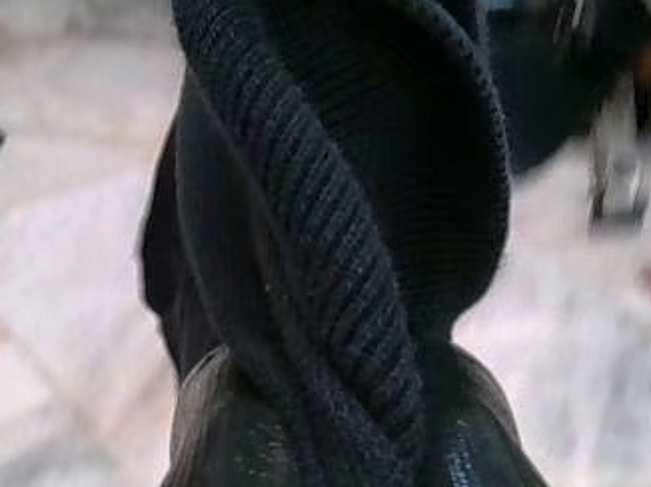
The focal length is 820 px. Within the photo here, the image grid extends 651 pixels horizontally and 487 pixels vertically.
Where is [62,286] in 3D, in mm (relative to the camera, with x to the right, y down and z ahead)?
(-352, 57, 1059)

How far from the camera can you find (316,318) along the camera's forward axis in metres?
0.064

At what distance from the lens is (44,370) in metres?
0.975

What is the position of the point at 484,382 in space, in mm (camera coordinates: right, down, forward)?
(14, 12, 72)

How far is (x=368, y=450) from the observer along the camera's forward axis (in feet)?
0.196

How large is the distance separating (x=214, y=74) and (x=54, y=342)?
100.0 cm

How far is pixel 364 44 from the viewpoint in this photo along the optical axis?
0.252 ft

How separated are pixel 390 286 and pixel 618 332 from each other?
1111mm

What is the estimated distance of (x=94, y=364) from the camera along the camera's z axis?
98.6 centimetres

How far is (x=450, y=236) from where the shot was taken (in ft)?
0.270

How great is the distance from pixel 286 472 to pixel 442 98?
1.52 inches

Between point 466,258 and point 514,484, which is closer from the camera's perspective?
point 514,484

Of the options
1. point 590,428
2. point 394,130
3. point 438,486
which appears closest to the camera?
point 438,486

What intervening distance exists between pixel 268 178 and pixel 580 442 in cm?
100.3

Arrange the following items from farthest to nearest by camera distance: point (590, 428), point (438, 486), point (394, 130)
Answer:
point (590, 428)
point (394, 130)
point (438, 486)

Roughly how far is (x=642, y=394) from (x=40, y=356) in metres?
0.766

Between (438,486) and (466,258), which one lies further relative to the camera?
(466,258)

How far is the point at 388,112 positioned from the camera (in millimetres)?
79

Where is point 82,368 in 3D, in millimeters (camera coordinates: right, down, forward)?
(-303, 156, 981)

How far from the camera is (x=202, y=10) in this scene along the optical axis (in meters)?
0.072

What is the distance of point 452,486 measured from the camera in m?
0.058
